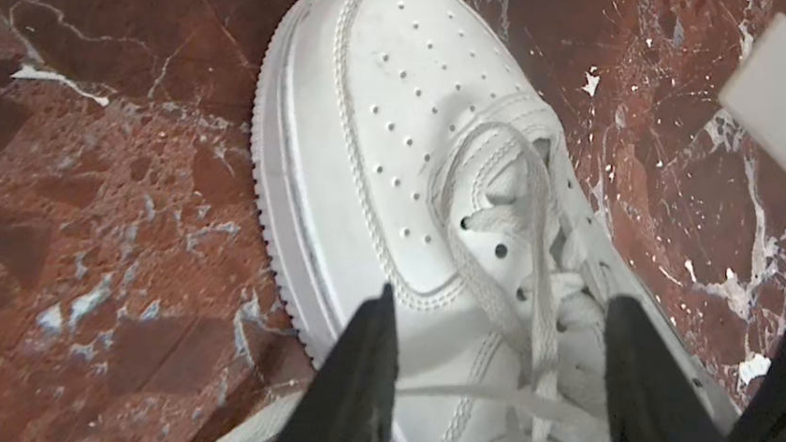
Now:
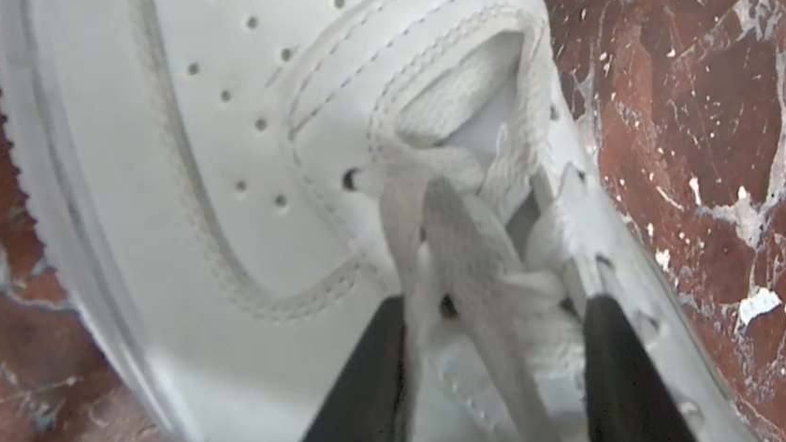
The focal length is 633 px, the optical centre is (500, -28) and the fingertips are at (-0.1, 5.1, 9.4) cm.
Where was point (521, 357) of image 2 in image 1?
[562, 319]
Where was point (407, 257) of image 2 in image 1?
[494, 266]
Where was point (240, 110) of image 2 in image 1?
[405, 189]
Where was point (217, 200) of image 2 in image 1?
[391, 240]
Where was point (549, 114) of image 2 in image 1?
[567, 184]
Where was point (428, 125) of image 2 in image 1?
[502, 191]
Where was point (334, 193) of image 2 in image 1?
[456, 232]
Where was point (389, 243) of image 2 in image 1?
[484, 259]
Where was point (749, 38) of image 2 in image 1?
[719, 151]
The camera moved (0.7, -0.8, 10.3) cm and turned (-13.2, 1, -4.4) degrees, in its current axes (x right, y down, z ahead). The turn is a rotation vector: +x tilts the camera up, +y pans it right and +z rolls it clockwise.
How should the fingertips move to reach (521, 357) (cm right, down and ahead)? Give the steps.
Same point in image 1: (562, 319)
Lens distortion: small, but non-square pixels can throw off triangulation
Depth by eye ≈ 9.2 cm
Right of the camera ≈ 0.3 cm
Down from the camera ≈ 5.3 cm
From the fingertips = (right, down, depth) - fingertips = (0.3, 5.3, 9.2) - (-0.1, 5.1, 9.4) = (0.4, 0.2, -0.2) cm
Between the fingers? yes
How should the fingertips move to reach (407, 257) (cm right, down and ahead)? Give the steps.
Same point in image 1: (494, 266)
Lens distortion: small, but non-square pixels can throw off triangulation
Depth by eye ≈ 9.6 cm
Right of the camera ≈ -1.4 cm
Down from the camera ≈ 4.1 cm
From the fingertips = (right, down, depth) - fingertips = (-1.4, 4.1, 9.6) - (-0.1, 5.1, 9.4) = (-1.3, -1.0, 0.2) cm
Between the fingers? maybe
